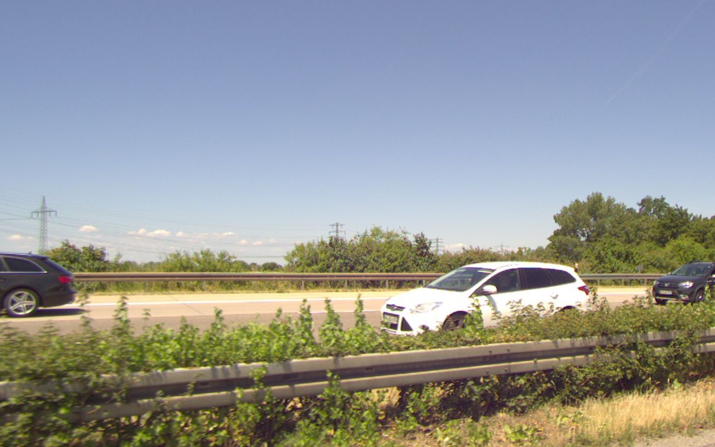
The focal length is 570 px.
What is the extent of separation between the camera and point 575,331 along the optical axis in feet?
18.9

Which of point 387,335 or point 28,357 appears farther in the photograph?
point 387,335

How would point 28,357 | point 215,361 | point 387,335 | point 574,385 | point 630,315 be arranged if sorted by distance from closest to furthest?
point 28,357
point 215,361
point 387,335
point 574,385
point 630,315

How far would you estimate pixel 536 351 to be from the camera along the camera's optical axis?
5.61m

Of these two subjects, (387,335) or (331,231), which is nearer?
(387,335)

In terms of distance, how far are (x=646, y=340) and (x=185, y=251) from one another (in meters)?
21.4

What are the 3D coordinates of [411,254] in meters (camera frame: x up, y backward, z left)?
(-1.53, -29.61, -2.85)

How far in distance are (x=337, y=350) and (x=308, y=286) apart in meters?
19.0

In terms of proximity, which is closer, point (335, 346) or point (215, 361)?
point (215, 361)

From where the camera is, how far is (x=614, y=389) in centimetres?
591

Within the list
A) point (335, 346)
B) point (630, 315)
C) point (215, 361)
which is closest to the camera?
point (215, 361)

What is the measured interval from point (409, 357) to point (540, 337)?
4.92 feet

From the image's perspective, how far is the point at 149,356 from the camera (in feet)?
13.4

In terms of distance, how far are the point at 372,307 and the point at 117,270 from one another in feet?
21.2

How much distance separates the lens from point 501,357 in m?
5.37

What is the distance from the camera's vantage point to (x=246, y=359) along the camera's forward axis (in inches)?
169

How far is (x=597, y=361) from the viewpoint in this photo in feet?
19.2

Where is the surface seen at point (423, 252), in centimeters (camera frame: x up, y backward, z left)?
(-149, -3019, -353)

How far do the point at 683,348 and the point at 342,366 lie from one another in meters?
4.38

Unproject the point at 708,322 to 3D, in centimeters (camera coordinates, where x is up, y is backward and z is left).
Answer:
(-116, -667, -433)

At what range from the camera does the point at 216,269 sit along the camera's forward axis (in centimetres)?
2237

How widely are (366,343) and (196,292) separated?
52.8 ft

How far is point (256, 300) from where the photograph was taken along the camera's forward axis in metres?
17.3
